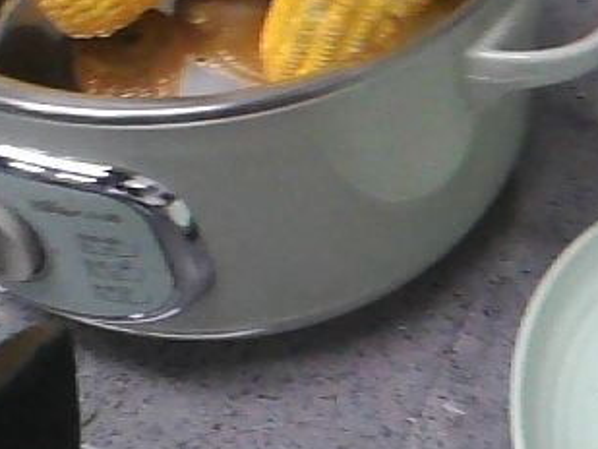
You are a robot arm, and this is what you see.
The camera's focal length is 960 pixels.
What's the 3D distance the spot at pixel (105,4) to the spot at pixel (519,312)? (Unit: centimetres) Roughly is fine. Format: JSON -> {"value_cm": 19}
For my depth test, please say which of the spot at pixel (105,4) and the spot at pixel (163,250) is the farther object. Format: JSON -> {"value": "spot at pixel (105,4)"}
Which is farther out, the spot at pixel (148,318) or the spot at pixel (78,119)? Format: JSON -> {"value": "spot at pixel (148,318)"}
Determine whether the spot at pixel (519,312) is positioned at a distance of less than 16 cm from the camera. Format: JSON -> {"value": false}
